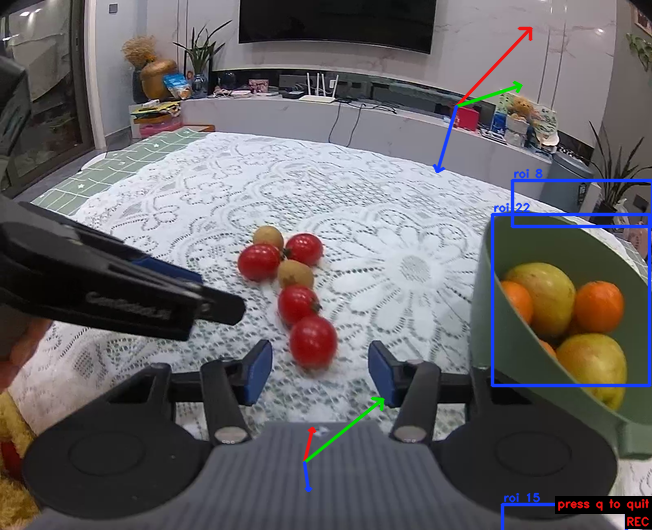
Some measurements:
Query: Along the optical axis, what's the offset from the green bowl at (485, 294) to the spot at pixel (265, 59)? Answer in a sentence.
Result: The spot at pixel (265, 59) is 60.2 inches farther back.
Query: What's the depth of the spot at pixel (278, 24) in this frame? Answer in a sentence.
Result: It's about 56.0 inches away.
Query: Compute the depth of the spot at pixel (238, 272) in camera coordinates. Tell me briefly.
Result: Somewhere near 10.0 inches.
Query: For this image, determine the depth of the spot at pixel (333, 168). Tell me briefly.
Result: Roughly 17.6 inches.
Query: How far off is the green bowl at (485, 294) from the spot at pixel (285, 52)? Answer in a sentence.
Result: I'd say 82.4 inches.
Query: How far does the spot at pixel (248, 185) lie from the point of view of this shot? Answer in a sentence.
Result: It's roughly 15.2 inches from the lens.
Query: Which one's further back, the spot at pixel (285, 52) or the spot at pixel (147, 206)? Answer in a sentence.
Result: I think the spot at pixel (285, 52).
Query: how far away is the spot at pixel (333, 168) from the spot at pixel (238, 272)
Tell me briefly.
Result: approx 10.5 inches
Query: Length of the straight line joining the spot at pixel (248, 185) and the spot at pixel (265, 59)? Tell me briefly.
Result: About 74.2 inches apart.
